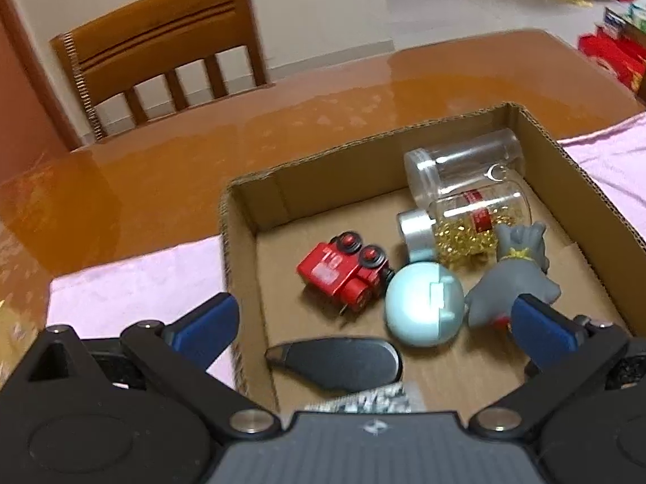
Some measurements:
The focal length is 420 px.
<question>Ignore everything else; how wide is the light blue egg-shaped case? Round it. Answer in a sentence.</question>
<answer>The width of the light blue egg-shaped case is 5 centimeters.</answer>
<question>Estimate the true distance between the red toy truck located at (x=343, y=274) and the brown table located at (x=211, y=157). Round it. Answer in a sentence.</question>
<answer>In the real scene, the red toy truck and the brown table are separated by 26 centimeters, point to point.</answer>
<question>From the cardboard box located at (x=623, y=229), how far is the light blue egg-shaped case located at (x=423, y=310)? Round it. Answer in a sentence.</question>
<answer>The cardboard box and the light blue egg-shaped case are 14 centimeters apart.</answer>
